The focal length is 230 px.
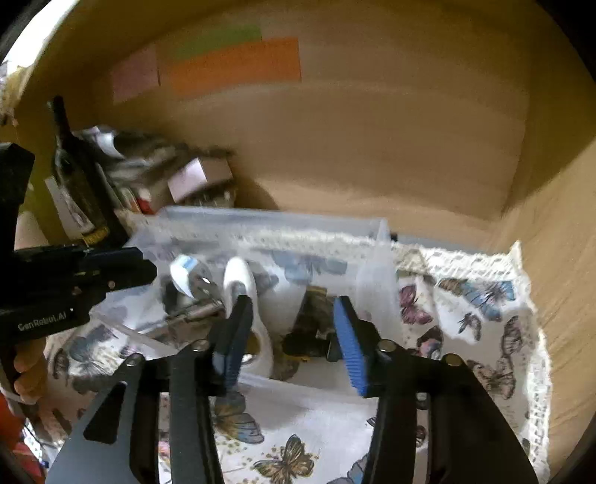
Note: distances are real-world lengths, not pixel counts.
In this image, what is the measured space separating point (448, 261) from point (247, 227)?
268 millimetres

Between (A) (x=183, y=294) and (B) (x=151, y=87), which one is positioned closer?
(A) (x=183, y=294)

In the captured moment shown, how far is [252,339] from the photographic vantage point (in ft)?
0.529

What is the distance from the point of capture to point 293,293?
24.1 cm

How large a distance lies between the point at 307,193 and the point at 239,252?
13.4 cm

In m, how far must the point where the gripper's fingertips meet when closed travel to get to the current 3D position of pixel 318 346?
0.062

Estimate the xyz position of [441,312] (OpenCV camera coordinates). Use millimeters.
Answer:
(159, 70, 199)

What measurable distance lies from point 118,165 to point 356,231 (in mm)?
346

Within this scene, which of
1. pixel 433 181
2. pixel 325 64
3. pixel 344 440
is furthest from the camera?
pixel 433 181

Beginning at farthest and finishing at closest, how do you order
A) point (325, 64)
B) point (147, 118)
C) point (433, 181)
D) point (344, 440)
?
1. point (147, 118)
2. point (433, 181)
3. point (325, 64)
4. point (344, 440)

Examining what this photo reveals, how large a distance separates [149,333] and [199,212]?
0.476 feet

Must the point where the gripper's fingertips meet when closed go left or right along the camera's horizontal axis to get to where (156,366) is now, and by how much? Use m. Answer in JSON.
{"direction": "left", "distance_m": 0.052}

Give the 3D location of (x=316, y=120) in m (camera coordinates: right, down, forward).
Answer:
(0.031, -0.163, 0.264)

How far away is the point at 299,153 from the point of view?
300 millimetres

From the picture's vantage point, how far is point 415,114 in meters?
0.217

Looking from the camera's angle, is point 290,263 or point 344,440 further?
point 290,263

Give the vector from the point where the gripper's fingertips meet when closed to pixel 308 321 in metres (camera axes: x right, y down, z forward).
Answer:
(0.014, 0.031, 0.069)

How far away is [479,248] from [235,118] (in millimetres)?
438

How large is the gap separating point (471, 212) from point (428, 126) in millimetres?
148

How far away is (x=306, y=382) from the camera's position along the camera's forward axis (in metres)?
0.167

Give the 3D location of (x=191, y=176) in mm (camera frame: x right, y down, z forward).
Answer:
(-138, -97, 283)

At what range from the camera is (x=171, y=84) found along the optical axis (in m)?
0.261

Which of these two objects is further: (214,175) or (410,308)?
(214,175)

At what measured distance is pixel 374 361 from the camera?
72 millimetres

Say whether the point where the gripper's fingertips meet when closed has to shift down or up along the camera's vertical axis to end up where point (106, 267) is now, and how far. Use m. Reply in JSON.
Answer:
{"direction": "up", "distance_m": 0.023}

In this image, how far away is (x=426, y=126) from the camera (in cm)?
22.2

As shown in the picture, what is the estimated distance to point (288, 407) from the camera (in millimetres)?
150
